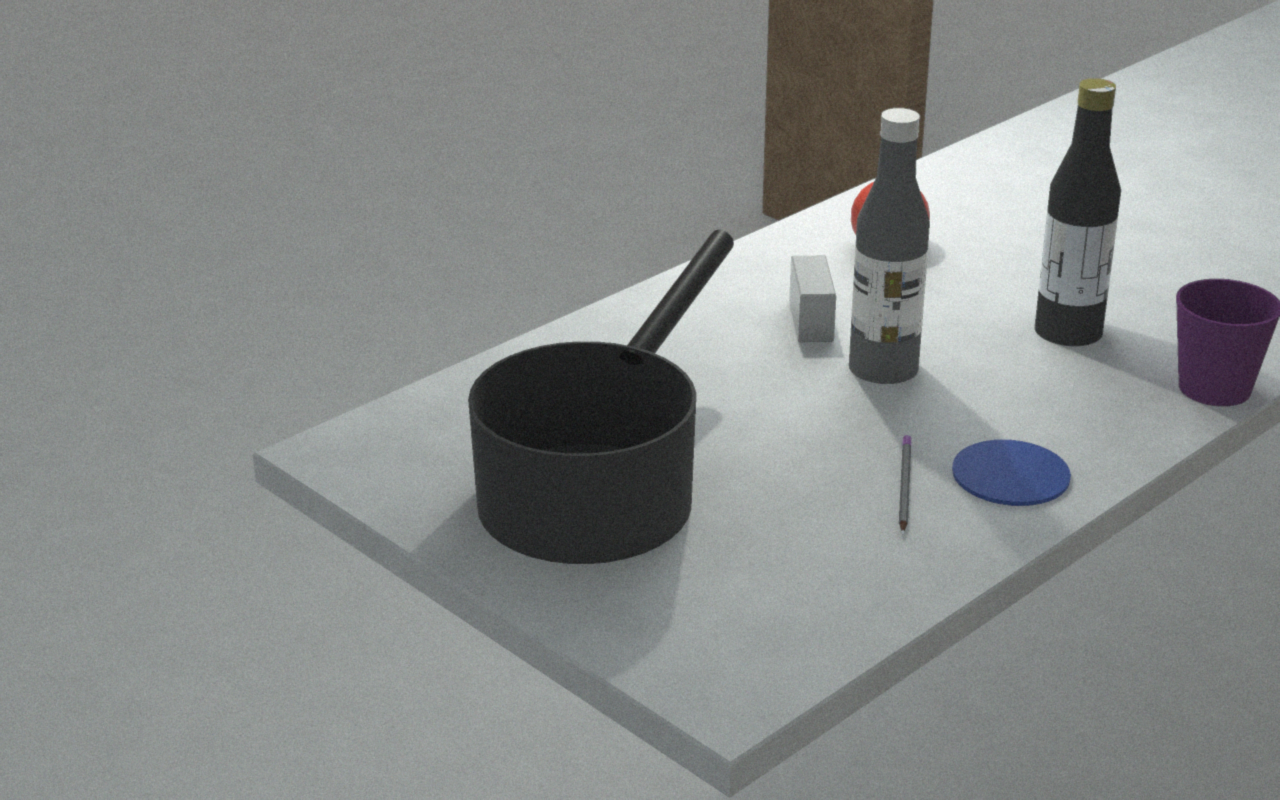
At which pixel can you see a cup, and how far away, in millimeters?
(1223,338), 1621 millimeters

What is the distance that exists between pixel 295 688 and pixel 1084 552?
3.912 ft

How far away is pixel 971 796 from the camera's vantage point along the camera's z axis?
2249 millimetres

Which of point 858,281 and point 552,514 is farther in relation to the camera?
point 858,281

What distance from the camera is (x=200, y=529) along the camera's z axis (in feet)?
8.909

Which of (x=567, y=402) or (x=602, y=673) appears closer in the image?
(x=602, y=673)

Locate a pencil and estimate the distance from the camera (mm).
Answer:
(905, 483), 1551 mm

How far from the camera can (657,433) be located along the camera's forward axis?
1575 mm

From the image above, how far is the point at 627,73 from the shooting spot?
164.63 inches

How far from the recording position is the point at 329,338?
10.444 feet

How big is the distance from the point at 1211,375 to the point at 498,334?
169.7cm

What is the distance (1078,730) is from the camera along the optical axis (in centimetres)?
234.7

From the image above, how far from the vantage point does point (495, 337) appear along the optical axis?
3.185m

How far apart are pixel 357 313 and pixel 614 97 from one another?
3.353 feet

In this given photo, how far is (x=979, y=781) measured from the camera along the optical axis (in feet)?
7.449

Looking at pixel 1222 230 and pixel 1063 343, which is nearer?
pixel 1063 343

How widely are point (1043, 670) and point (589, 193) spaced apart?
1523 mm

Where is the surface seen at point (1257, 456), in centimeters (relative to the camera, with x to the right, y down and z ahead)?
(88.4, 8.1, 287.0)

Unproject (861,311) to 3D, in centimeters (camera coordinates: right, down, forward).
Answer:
(18.5, -7.4, 167.6)
